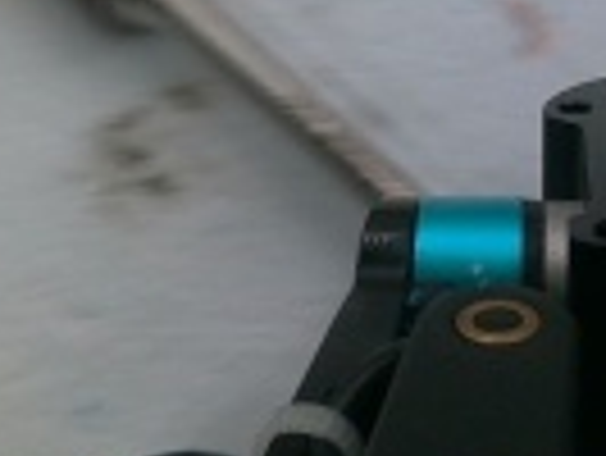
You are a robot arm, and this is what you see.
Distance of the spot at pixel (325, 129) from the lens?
Around 13.8 centimeters.
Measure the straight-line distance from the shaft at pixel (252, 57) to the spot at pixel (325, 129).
Around 1.6 centimeters.
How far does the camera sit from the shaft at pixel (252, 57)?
Around 14.3 centimeters.
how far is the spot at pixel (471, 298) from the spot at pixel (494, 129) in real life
Around 7.0 centimeters.
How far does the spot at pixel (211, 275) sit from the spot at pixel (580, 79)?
Around 5.7 centimeters.
